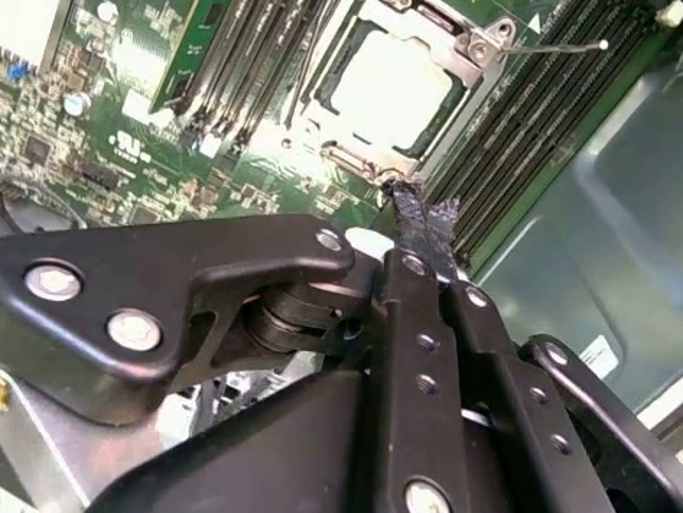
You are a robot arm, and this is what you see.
- what depth is the point at (442,299) at
Report lengths in centimetres. No need to be exact. Tell me briefly.
- Close to 13 centimeters.
- The point at (402,188) from the point at (351,344), distance? Report lengths in centimetres. No need to be exact. Tell me briefly.
- 7 centimeters
- Is the point at (351,344) more than 20 centimeters from where the picture was taken? True or false?
- False
